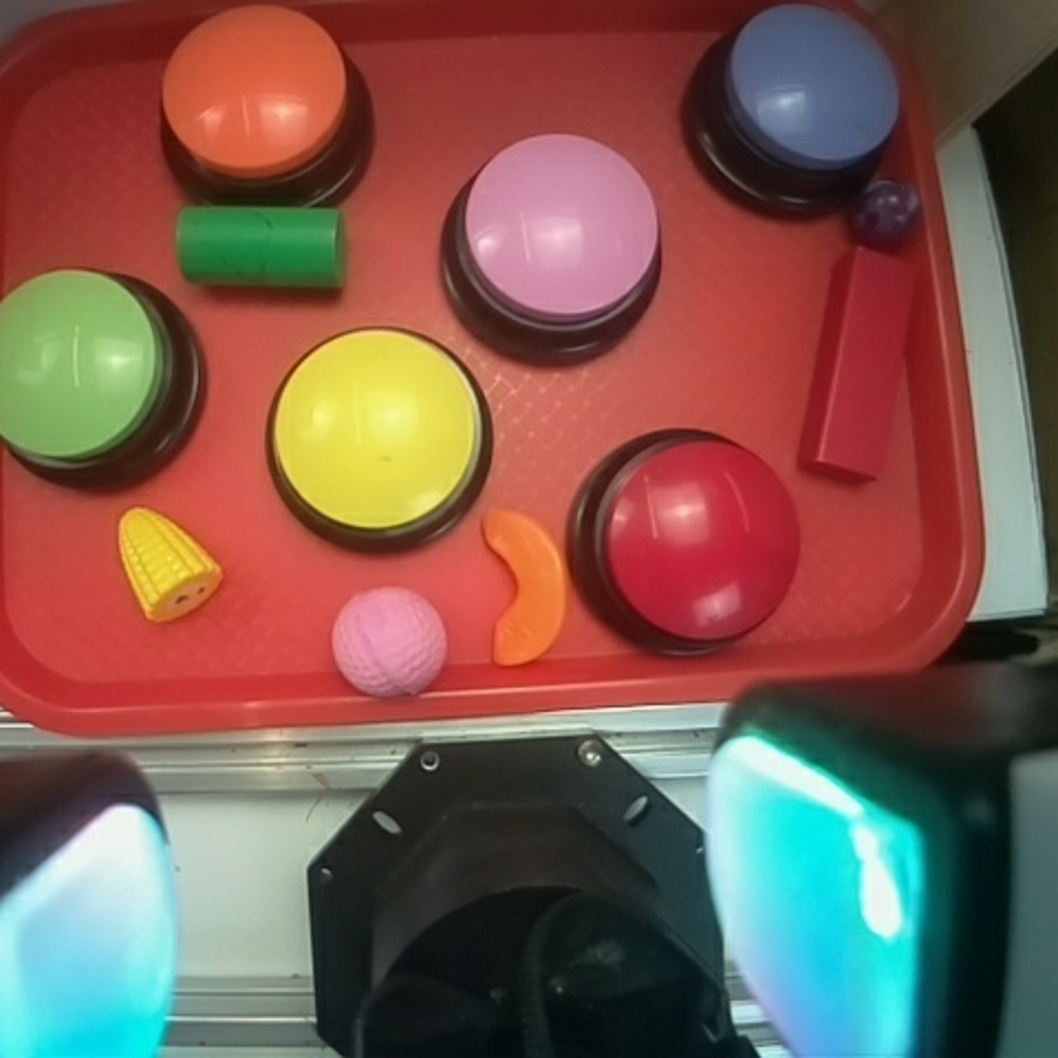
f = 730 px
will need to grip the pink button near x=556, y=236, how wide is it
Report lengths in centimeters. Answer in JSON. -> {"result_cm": 7.2}
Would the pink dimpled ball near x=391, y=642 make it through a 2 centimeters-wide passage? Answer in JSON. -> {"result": false}
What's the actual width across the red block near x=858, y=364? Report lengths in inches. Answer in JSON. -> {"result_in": 1.3}
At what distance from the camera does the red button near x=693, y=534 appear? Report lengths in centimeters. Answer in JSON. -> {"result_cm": 25.2}
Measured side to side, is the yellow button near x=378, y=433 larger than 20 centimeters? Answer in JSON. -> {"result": false}
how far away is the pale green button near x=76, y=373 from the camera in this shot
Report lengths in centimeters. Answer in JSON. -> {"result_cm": 25.9}
